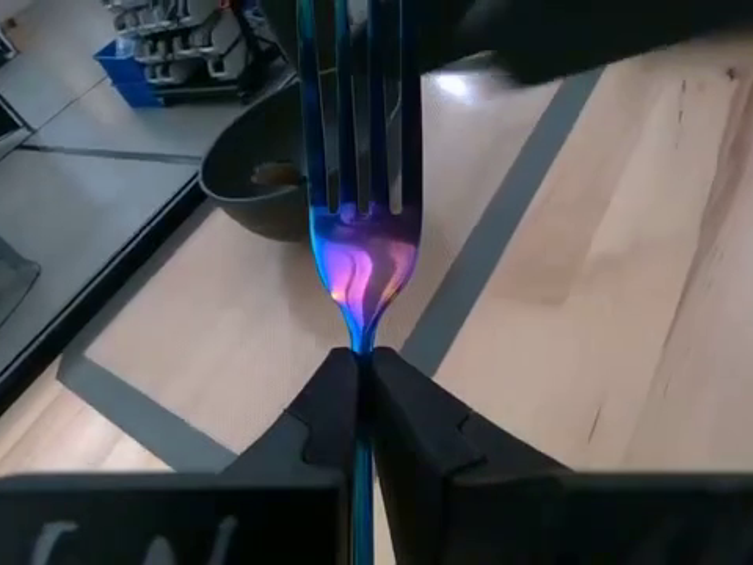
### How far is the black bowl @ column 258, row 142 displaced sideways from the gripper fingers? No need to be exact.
6 centimeters to the left to line up with the black bowl @ column 258, row 142.

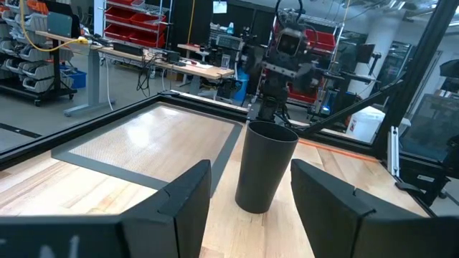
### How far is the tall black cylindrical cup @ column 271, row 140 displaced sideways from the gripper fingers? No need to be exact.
4 centimeters to the right to line up with the tall black cylindrical cup @ column 271, row 140.

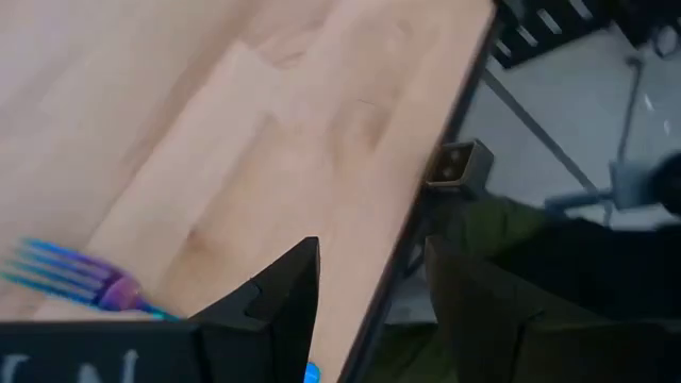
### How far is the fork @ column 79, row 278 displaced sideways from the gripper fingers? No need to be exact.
16 centimeters to the left to line up with the fork @ column 79, row 278.

